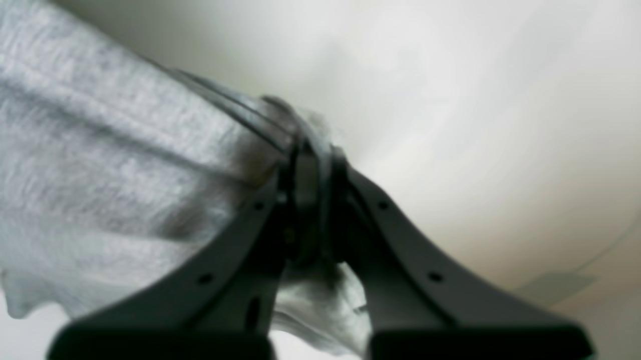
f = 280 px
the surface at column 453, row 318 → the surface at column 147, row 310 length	5cm
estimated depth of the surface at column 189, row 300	5cm
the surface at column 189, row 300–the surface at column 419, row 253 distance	5cm
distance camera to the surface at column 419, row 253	7cm
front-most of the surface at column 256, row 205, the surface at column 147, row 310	the surface at column 147, row 310
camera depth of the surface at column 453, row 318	5cm
